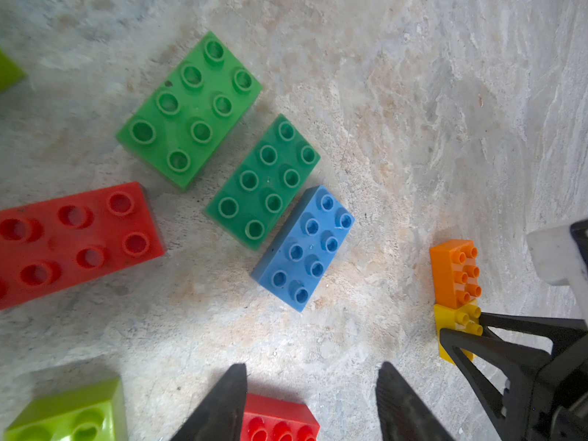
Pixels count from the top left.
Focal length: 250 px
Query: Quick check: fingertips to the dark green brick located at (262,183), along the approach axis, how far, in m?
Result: 0.058 metres.
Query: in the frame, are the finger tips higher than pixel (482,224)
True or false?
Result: False.
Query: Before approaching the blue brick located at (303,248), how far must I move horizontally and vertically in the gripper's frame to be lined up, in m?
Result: 0.005 metres left, 0.021 metres up.
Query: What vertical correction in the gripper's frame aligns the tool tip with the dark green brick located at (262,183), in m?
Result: 0.052 metres up.
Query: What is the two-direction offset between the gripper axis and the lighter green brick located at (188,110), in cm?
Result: 5.4 centimetres left, 8.3 centimetres up.
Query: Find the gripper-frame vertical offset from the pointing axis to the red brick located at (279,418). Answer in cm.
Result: 5.9 centimetres down.
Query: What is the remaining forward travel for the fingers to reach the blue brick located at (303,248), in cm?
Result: 5.1 centimetres.
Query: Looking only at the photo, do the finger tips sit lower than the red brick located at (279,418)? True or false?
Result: False.
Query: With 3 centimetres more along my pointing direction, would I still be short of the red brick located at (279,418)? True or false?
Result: False.
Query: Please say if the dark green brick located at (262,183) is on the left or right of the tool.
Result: Left.
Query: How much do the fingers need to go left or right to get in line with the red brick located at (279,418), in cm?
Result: 1.8 centimetres left.
